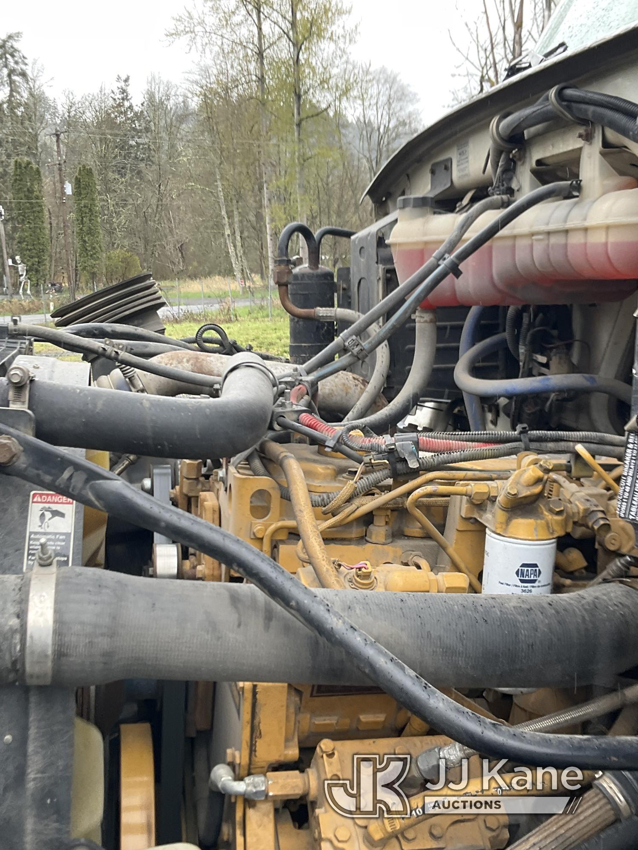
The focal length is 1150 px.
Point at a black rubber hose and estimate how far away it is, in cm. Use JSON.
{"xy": [443, 269], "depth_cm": 182.0}
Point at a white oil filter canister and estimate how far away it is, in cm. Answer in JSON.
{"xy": [518, 564], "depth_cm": 140.0}
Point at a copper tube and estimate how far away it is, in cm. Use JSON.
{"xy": [303, 514], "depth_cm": 141.9}
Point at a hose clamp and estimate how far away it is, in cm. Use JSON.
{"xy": [40, 619], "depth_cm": 108.3}
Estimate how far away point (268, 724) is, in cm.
132.9
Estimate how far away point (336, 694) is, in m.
1.370
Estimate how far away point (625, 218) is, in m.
1.524
